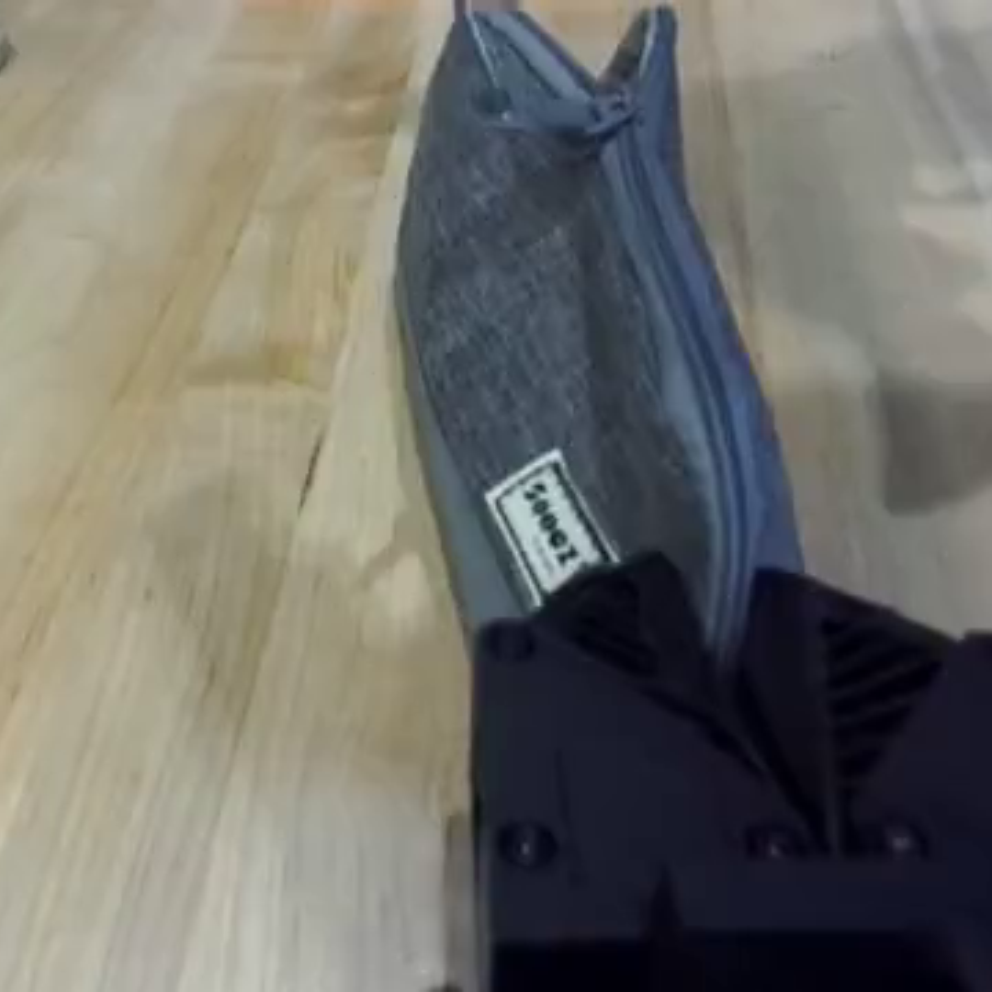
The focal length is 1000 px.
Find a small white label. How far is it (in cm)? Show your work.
Location: (546, 522)
Edges: (510, 544), (583, 506)
Size in the image = sqrt((583 - 510)^2 + (544 - 506)^2) = 82 px
Actual size ≈ 1.8 cm
Depth = focal length * actual size / size in the image = 1000 * 1.8 / 82 = 22.0 cm
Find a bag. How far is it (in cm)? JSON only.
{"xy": [593, 431], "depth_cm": 21.0}
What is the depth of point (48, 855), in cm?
21.7
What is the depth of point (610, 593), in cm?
16.3
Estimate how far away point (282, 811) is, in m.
0.223
